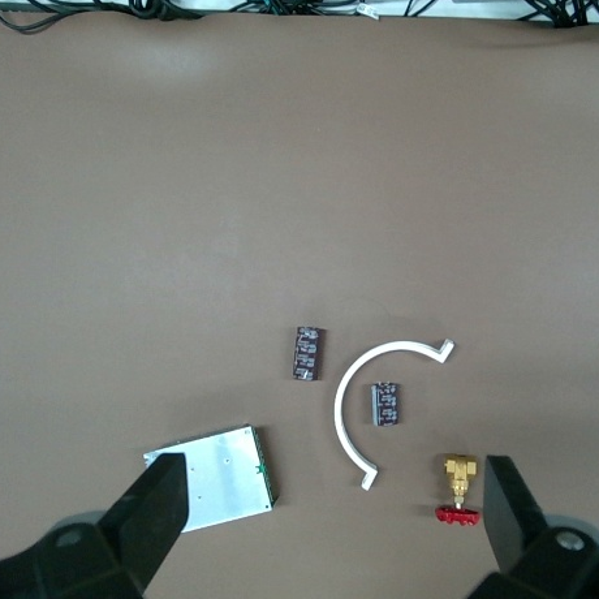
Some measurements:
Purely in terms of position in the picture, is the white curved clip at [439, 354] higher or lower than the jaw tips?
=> higher
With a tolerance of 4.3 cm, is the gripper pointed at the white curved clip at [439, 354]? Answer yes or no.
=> no
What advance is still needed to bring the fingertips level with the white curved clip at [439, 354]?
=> roughly 42.0 cm
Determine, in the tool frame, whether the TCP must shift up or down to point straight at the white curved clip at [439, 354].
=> down
